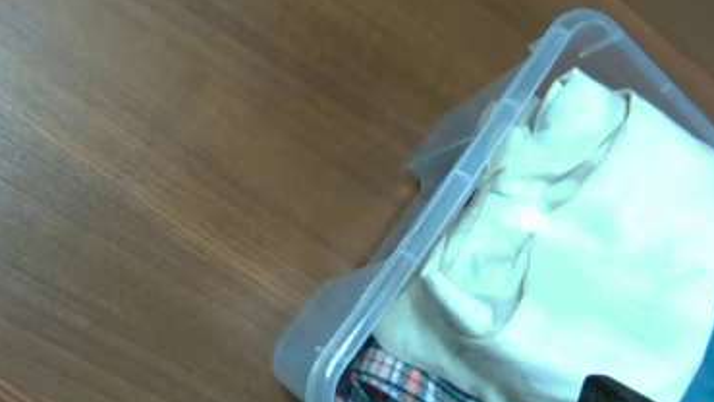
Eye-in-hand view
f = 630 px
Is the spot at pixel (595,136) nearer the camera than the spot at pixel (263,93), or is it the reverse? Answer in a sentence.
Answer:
Depth-wise, of the spot at pixel (595,136) and the spot at pixel (263,93), the nearer is the spot at pixel (595,136).
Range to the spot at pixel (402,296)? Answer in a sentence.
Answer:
The spot at pixel (402,296) appears at a camera distance of 35.3 centimetres.
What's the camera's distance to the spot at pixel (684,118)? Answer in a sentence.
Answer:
As far as I can tell, the spot at pixel (684,118) is 37.9 centimetres from the camera.
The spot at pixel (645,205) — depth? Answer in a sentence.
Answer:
The spot at pixel (645,205) has a depth from the camera of 34.9 centimetres.
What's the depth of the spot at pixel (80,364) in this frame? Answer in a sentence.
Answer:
The range from the camera to the spot at pixel (80,364) is 35.0 centimetres.
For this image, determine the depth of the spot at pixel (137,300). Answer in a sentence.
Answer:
The photo places the spot at pixel (137,300) at a depth of 36.8 centimetres.
